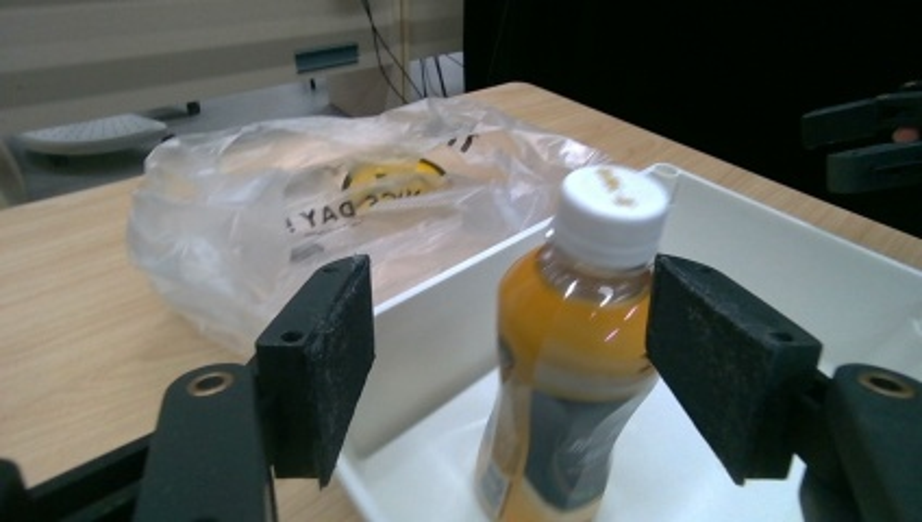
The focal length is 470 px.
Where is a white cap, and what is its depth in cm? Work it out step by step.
Pixel: (609, 220)
Edge pixels: (559, 205), (661, 229)
Size in the image = √((661 - 559)² + (229 - 205)²) = 105 px
Real size ≈ 2.7 cm
Depth = focal length × real size / size in the image = 470 × 2.7 / 105 = 12.1 cm
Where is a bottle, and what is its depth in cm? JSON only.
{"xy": [577, 375], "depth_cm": 13.5}
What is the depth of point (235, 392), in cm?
6.3
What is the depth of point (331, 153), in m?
0.35
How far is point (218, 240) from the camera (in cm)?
24.4
